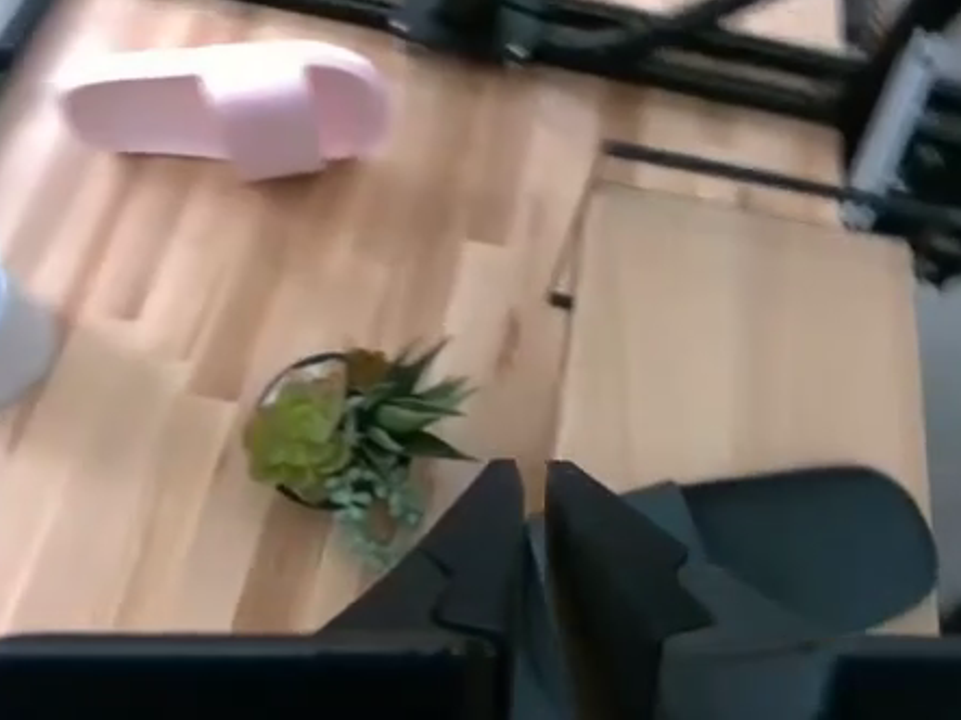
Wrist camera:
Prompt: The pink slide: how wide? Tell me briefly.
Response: 8 centimetres or so.

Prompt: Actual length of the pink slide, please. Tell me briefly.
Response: Roughly 25 centimetres at its longest.

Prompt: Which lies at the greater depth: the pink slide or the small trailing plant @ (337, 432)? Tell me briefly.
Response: Looks like the pink slide.

